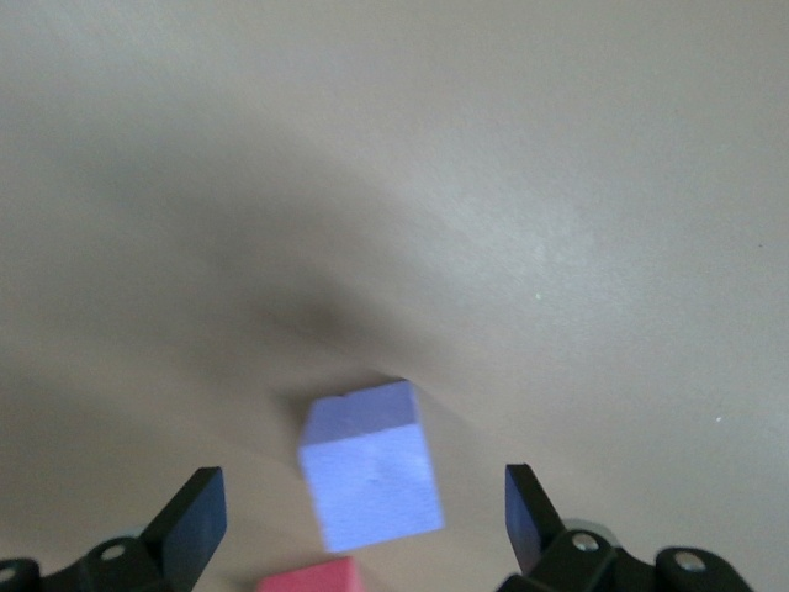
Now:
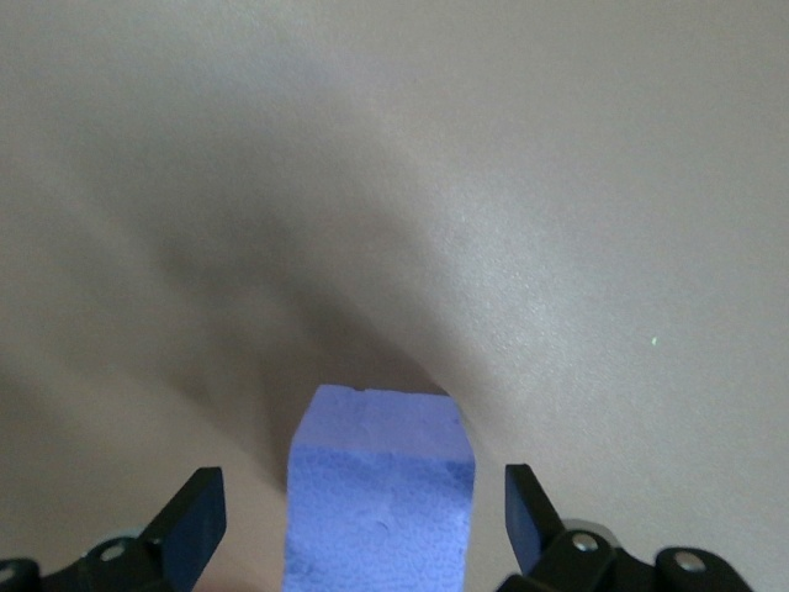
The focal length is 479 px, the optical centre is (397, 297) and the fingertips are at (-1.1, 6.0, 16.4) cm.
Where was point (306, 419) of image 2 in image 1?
[307, 429]
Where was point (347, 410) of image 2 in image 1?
[335, 413]
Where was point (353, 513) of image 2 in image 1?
[351, 480]
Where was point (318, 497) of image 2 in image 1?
[325, 475]
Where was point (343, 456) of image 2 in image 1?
[333, 446]
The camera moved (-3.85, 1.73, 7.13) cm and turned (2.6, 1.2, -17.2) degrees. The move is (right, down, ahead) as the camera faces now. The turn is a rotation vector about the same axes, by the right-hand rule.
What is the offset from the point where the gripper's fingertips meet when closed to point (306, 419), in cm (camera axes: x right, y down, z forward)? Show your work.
In image 1: (307, 429)
Lens distortion: small
Corrected for the turn = (307, 429) rotated by (-2.6, -1.2, 17.2) degrees = (257, 418)
Disparity in x = 257 - 306 = -49 px
Pixels from centre = 257 - 397 = -140 px
Depth = (focal length * move right - pixels from centre * move ahead) / disparity = (479 * (-3.85) - (-140) * 7.13) / (-49) = (-1844.15 - (-998.2)) / (-49) = -845.95 / (-49) = 17.3 cm
Right of the camera = (x - centre x) * depth / focal length = (306 - 397) * 17.3 / 479 = -3.3 cm
Down from the camera = (y - centre y) * depth / focal length = (419 - 297) * 17.3 / 479 = 4.4 cm
From the fingertips = (right, down, depth) - fingertips = (-3.3, 4.4, 17.3) - (-1.1, 6.0, 16.4) = (-2.2, -1.6, 0.9) cm
Between the fingers? maybe
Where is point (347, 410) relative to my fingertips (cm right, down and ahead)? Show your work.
In image 1: (335, 413)
Lens distortion: small
Corrected for the turn = (335, 413) rotated by (-2.6, -1.2, 17.2) degrees = (289, 411)
Disparity in x = 289 - 347 = -58 px
Pixels from centre = 289 - 397 = -108 px
Depth = (focal length * move right - pixels from centre * move ahead) / disparity = (479 * (-3.85) - (-108) * 7.13) / (-58) = (-1844.15 - (-770.04)) / (-58) = -1074.11 / (-58) = 18.5 cm
Right of the camera = (x - centre x) * depth / focal length = (347 - 397) * 18.5 / 479 = -1.9 cm
Down from the camera = (y - centre y) * depth / focal length = (410 - 297) * 18.5 / 479 = 4.4 cm
From the fingertips = (right, down, depth) - fingertips = (-1.9, 4.4, 18.5) - (-1.1, 6.0, 16.4) = (-0.8, -1.6, 2.1) cm
Between the fingers? no
